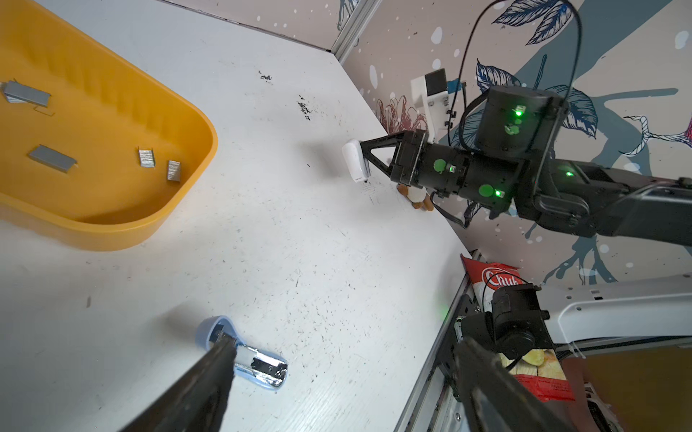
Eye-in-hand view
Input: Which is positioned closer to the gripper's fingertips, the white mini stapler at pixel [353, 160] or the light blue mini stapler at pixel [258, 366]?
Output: The light blue mini stapler.
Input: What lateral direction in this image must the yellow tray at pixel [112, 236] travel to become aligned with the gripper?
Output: Right.
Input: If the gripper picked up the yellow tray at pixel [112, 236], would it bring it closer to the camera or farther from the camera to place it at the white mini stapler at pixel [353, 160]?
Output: Farther.
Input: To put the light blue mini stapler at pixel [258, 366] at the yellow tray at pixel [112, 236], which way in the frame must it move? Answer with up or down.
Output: Up.
